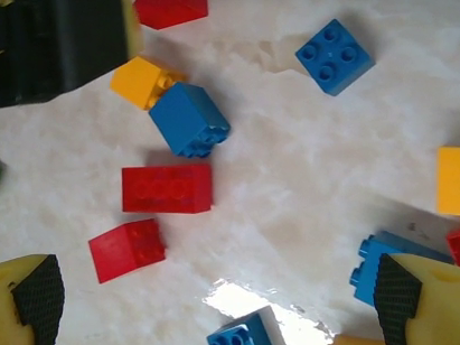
If this picture were rotated 90 degrees clockwise, which of the blue brick at (382, 244) or the blue lego at (332, 57) would be further left?
=> The blue brick
If a loop walks image rows from top to bottom, which of the blue brick at (382, 244) or the blue lego at (332, 57) does it hit first?
=> The blue lego
If something struck the blue lego at (332, 57) on its left as seen in the photo, would the blue lego at (332, 57) move toward the middle or the edge of the frame?
=> The edge
